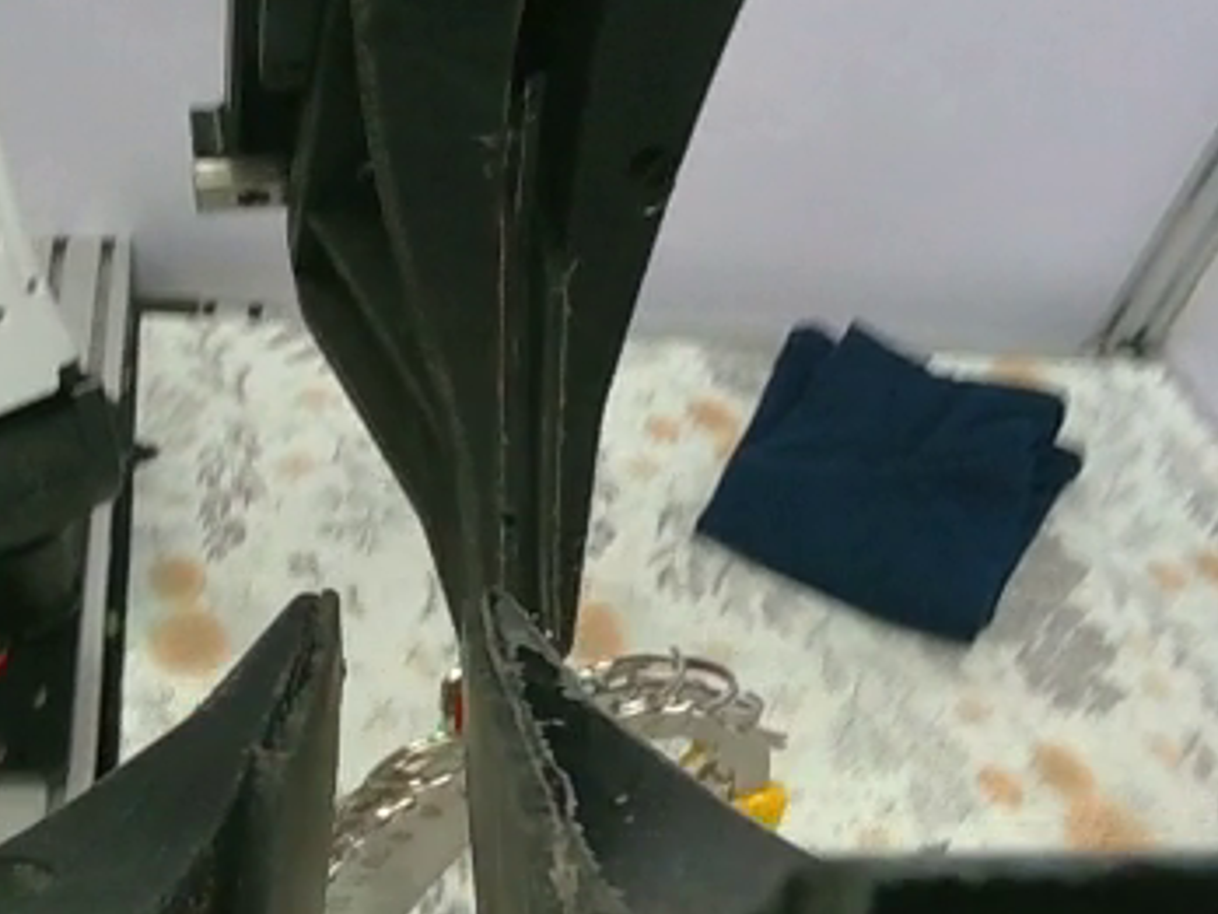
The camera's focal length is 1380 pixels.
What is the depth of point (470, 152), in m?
0.182
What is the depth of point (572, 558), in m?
0.212
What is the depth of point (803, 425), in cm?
81.2
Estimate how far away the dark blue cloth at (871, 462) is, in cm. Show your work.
Physical span ≈ 17.1 cm
Edges: (756, 408), (1031, 538)
Span in the image = √((1031 - 756)² + (538 - 408)²) = 304 px
Distance = focal length · physical span / span in the image = 1380 · 17.1 / 304 = 77.6 cm
